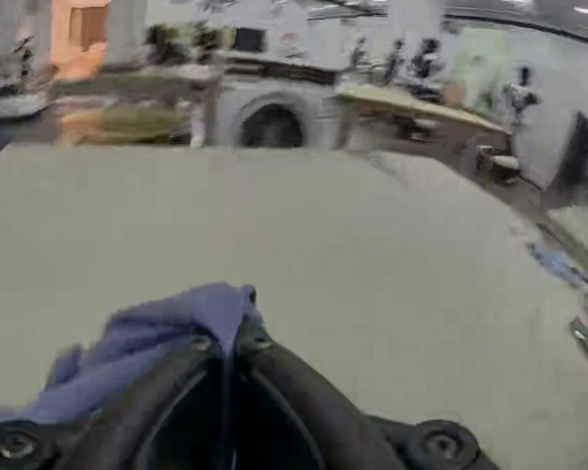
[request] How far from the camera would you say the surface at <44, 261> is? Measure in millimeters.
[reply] 333 millimeters.
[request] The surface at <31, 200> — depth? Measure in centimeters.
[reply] 42.9 centimeters.
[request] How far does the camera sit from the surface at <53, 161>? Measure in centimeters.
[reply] 57.8 centimeters.
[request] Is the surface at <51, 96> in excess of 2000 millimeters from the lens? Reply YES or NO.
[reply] NO.
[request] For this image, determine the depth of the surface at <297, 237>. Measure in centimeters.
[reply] 54.9 centimeters.
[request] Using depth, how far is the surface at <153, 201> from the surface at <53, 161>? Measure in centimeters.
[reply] 35.6 centimeters.
